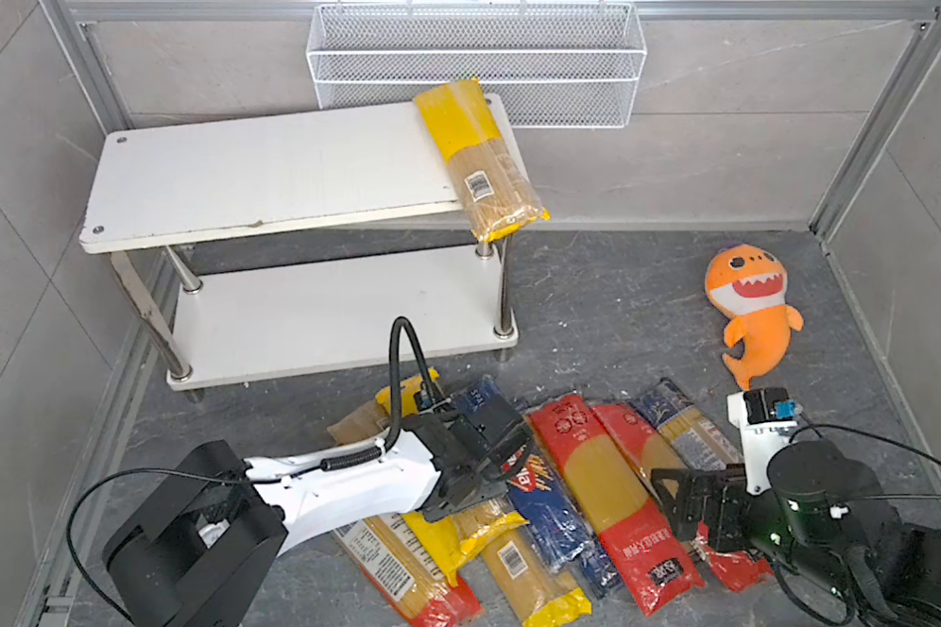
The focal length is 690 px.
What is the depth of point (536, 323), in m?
1.10
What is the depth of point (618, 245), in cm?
121.6
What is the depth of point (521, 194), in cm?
72.4
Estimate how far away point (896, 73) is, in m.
1.03
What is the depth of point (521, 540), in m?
0.84
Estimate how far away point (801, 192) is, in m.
1.22
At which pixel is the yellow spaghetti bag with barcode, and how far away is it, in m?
(496, 198), 0.730 m
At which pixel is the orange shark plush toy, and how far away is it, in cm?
(746, 283), 104.6 cm
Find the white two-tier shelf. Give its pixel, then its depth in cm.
(291, 248), 121.0 cm
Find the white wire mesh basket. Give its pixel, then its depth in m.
(583, 77), 0.899 m
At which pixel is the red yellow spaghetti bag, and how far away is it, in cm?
(650, 555), 80.7 cm
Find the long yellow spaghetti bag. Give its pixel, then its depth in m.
(544, 599), 0.808 m
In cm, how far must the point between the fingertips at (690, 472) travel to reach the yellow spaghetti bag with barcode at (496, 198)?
34.9
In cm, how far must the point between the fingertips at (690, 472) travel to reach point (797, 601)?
14.9
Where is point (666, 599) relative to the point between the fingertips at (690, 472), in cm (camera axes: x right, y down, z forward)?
-0.3, 16.4, 7.2
